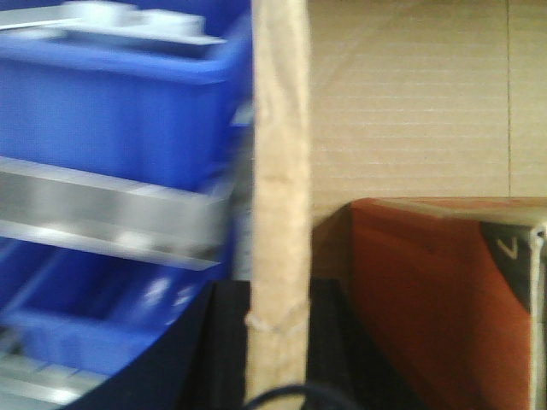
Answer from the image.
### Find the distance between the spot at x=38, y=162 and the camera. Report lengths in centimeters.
approx. 46.8 centimeters

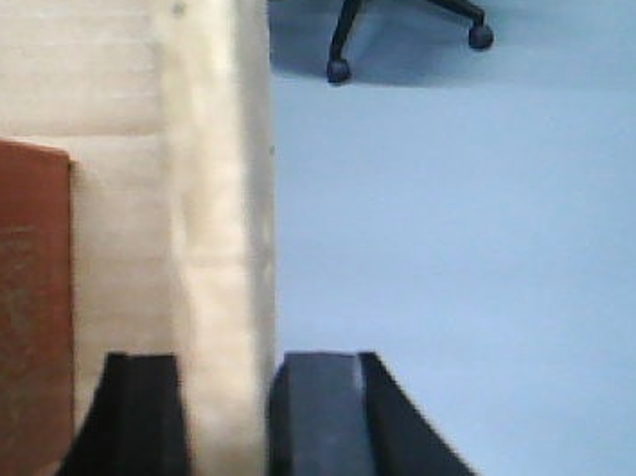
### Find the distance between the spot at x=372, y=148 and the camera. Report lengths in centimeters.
approx. 188.3 centimeters

